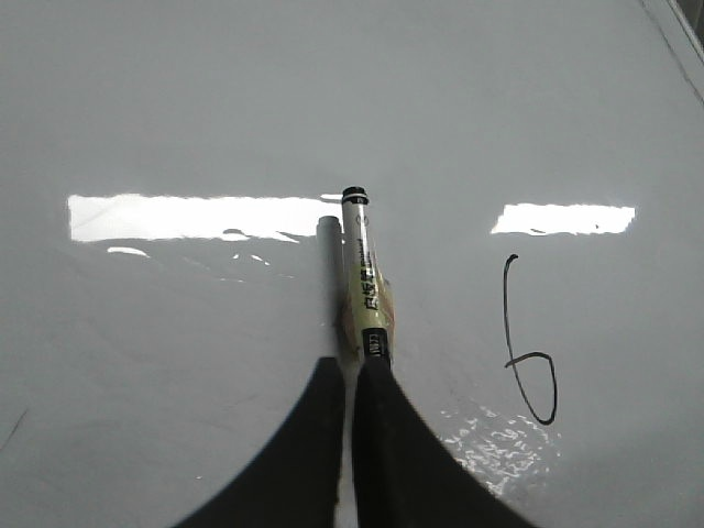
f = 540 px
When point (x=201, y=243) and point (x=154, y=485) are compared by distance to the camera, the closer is point (x=154, y=485).
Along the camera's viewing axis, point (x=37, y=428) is 7.8 inches out.
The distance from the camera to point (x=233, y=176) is 10.8 inches.
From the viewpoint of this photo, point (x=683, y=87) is 21.0 inches away.
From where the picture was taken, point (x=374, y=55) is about 14.1 inches away.
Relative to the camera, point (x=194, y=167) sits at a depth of 10.5 inches.
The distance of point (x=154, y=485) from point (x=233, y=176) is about 5.6 inches.
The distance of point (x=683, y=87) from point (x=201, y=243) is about 19.9 inches.
